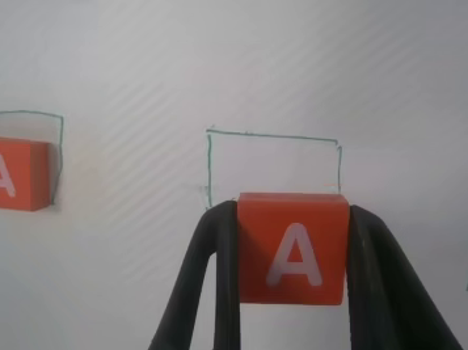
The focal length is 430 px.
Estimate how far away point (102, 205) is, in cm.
19.5
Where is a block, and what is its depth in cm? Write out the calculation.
Position in the image: (5, 161)
Endpoints: (7, 138), (7, 207)
Size in pixels = 207 − 138 = 69 px
Real size ≈ 2.9 cm
Distance from the camera = focal length × real size ÷ size in pixels = 430 × 2.9 ÷ 69 = 18.1 cm
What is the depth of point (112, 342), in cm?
21.1
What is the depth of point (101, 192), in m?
0.193
